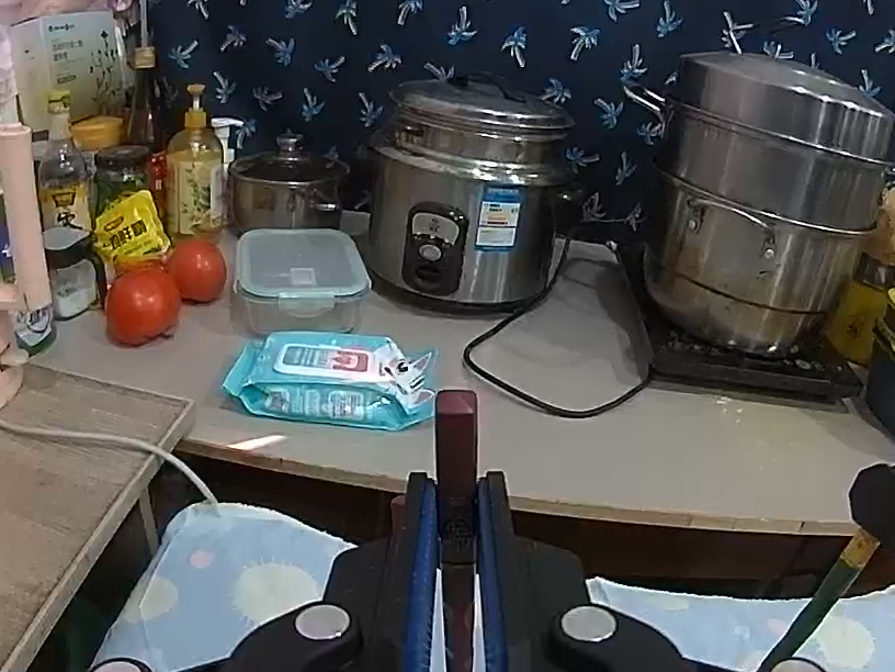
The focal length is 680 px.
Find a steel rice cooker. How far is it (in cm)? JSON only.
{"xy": [472, 224], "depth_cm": 76.8}
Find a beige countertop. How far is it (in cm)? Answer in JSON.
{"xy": [675, 460], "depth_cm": 61.5}
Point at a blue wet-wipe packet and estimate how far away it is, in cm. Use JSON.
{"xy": [329, 380], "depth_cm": 59.5}
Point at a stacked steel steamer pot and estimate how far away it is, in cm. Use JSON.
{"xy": [768, 202], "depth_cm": 64.8}
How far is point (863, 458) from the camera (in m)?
0.645
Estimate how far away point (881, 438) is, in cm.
68.2
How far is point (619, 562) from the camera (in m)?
0.631
